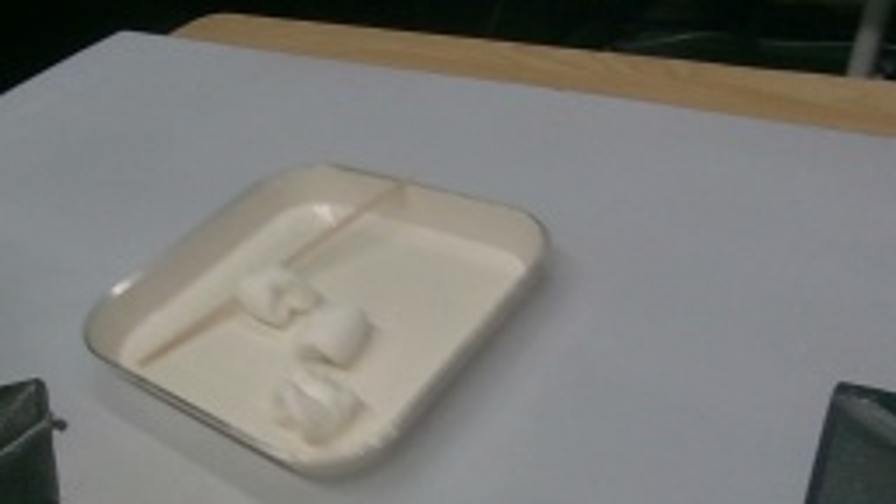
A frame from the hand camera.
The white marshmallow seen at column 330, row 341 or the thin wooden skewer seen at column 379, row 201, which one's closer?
The white marshmallow.
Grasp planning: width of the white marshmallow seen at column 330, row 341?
2.7 cm.
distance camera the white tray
33.2 cm.
